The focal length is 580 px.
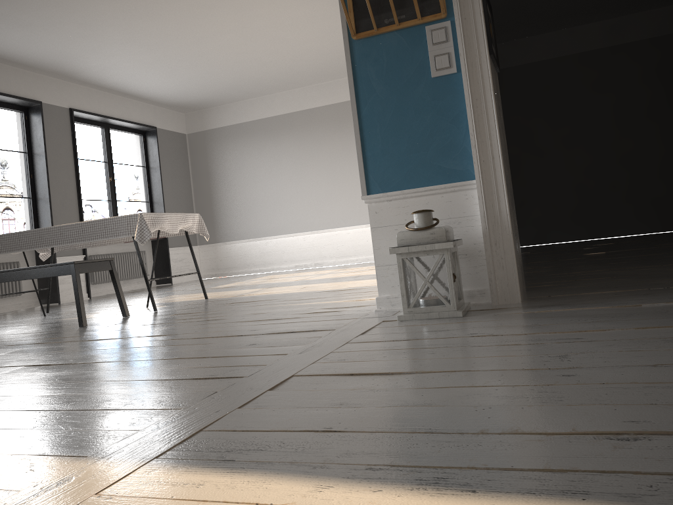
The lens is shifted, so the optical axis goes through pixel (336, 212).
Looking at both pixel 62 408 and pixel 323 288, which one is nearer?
pixel 62 408

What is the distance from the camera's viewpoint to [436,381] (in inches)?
58.4

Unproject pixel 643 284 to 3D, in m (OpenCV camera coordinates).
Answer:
(1.50, 0.35, 2.84)

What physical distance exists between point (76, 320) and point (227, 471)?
4052mm

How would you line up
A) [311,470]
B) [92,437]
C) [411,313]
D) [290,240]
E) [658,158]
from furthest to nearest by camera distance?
[290,240] > [658,158] > [411,313] > [92,437] > [311,470]

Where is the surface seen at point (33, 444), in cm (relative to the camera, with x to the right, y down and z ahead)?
(-70, 53, 133)

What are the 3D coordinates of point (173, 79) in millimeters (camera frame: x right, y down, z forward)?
(-2365, -1940, 8456)

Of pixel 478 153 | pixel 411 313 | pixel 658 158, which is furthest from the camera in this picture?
pixel 658 158

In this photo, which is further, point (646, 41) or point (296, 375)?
point (646, 41)

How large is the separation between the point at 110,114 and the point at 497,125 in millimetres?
7369

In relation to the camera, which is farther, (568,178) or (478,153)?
(568,178)

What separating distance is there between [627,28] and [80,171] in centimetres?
4855

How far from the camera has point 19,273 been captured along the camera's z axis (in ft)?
13.9

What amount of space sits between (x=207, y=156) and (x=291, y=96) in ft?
6.25

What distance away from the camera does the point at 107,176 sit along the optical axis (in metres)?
8.82

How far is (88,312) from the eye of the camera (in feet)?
17.4

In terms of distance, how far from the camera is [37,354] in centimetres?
288

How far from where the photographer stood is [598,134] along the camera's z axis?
318 inches

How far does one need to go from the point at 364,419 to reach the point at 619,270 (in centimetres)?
291

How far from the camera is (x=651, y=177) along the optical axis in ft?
25.8

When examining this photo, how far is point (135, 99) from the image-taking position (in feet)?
30.4

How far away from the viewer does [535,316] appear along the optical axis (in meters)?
2.27

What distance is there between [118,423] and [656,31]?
857 centimetres
